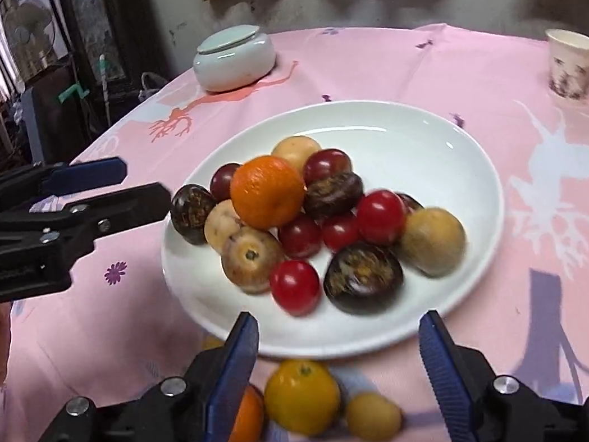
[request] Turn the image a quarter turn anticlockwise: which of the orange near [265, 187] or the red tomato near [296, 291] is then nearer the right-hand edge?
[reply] The red tomato
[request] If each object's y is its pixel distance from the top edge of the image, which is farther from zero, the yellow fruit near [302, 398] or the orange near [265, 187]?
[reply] The yellow fruit
